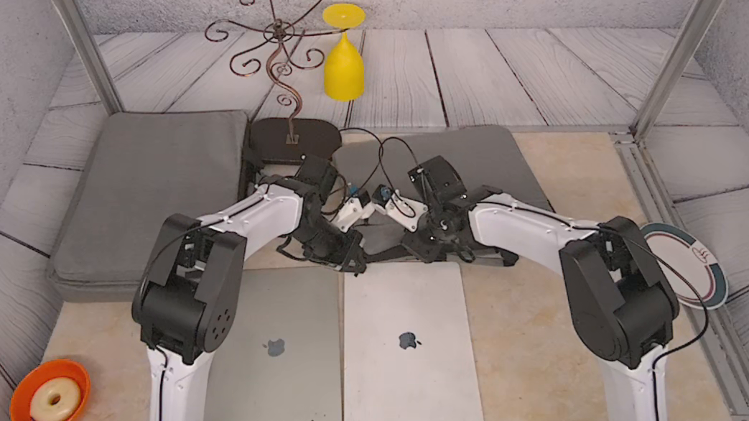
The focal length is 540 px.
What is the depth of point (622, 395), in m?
0.595
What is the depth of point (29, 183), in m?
0.903
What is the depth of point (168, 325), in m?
0.557
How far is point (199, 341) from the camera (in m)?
0.549
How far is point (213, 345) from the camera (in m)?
0.564
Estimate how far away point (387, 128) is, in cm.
127.7
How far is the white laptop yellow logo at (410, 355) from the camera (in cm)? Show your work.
Endpoints: (344, 355), (475, 355)
Real size ≈ 21.5 cm
Size in pixels = 475 − 344 = 131 px
Distance from the camera = focal length × real size / size in pixels = 540 × 21.5 / 131 = 88.6 cm
